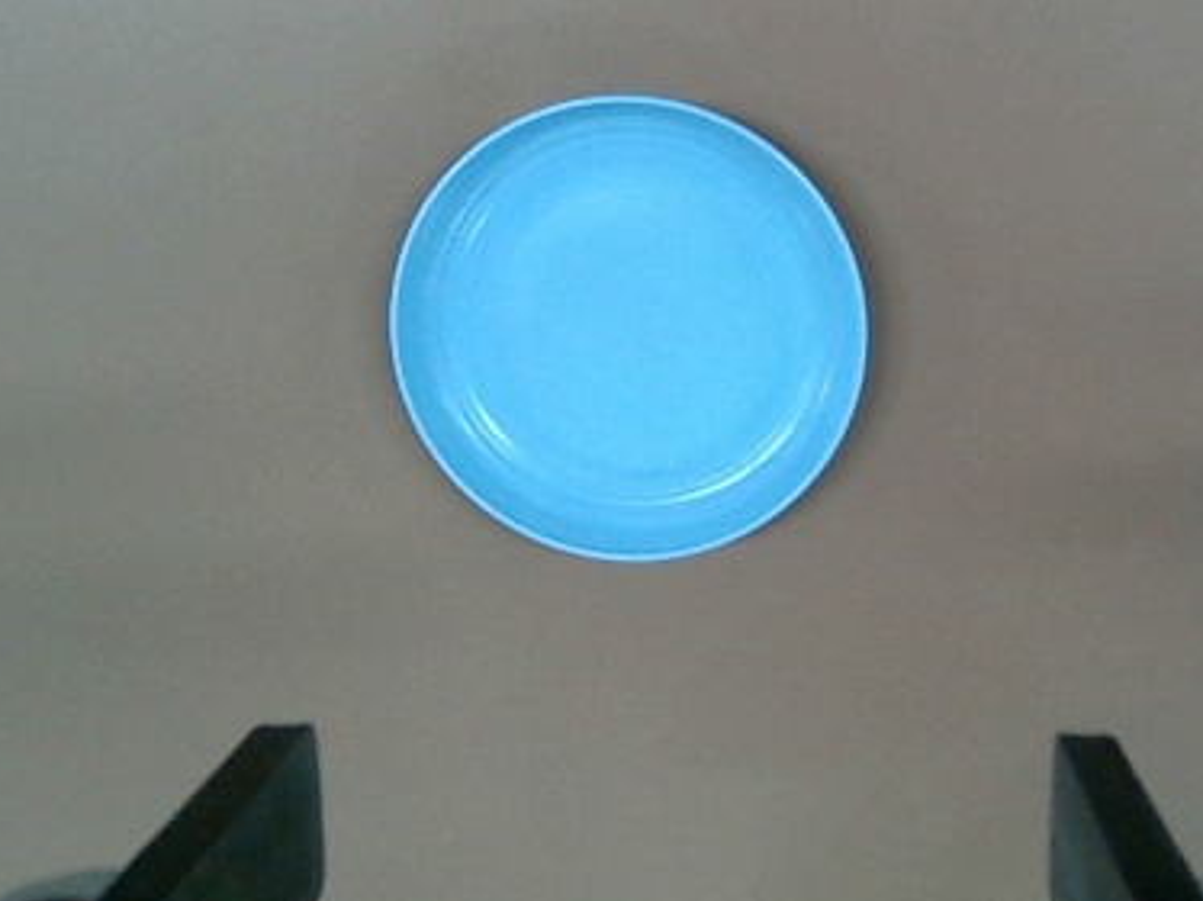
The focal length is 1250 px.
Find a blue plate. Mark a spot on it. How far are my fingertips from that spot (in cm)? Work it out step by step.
Where the fingertips would meet: pixel (698, 764), depth ≈ 16.4 cm
Blue plate: pixel (625, 287), depth ≈ 53.7 cm
Ahead = object depth - fingertip depth = 53.7 - 16.4 = 37.3 cm
Right of the fingertips ≈ -5.6 cm
Down from the fingertips ≈ -7.0 cm
Total distance = √(ahead² + right² + down²) = √(37.3² + (-5.6)² + (-7.0)²) = 38.4 cm
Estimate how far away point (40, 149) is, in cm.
53.4
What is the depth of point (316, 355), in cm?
55.1
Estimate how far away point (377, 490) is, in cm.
56.3
